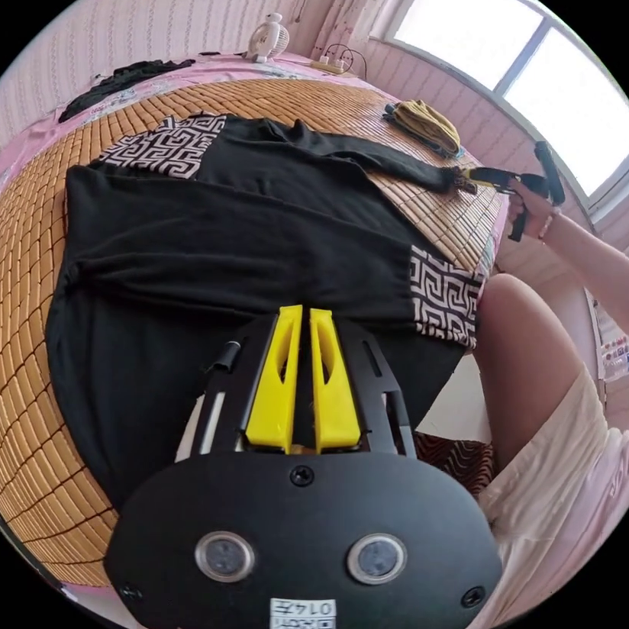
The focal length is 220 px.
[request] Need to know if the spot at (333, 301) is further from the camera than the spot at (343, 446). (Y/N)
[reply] Y.
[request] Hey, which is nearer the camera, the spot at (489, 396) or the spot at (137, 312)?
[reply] spot at (137, 312)
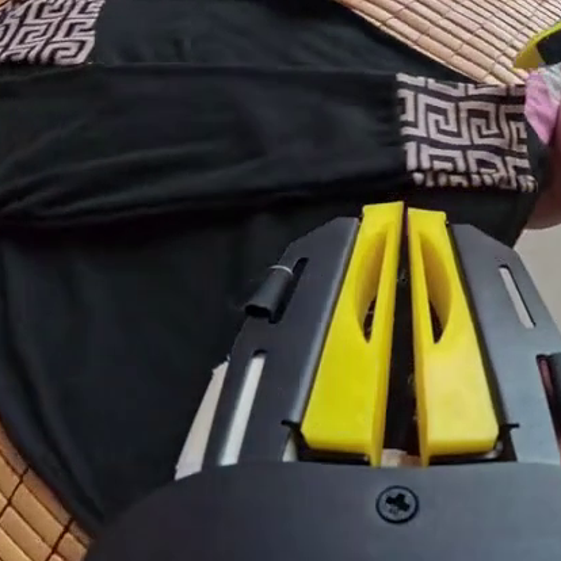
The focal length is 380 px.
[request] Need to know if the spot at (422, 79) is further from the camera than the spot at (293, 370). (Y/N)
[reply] Y.
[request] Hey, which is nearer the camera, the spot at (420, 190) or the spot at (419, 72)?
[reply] spot at (420, 190)
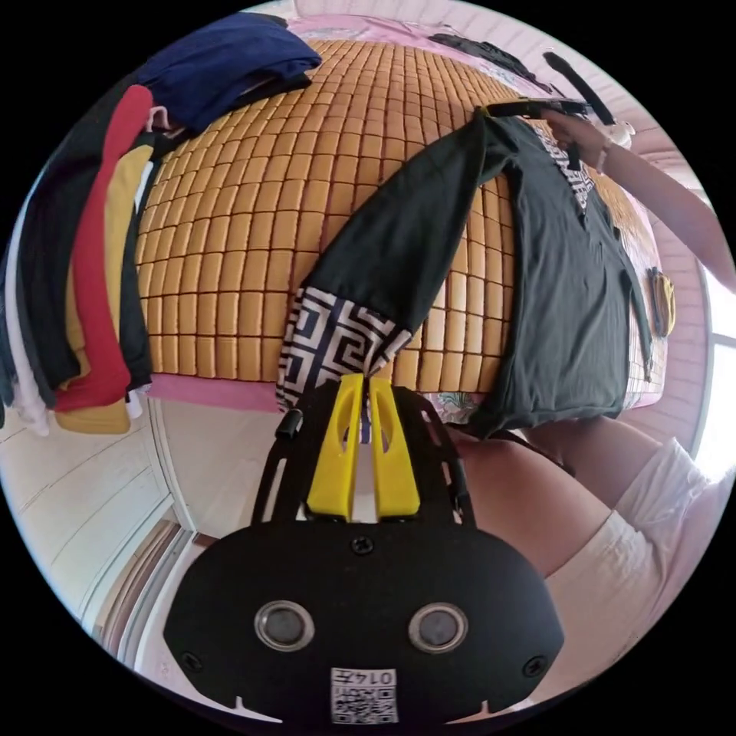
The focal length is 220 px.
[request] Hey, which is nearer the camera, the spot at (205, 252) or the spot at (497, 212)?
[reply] spot at (205, 252)
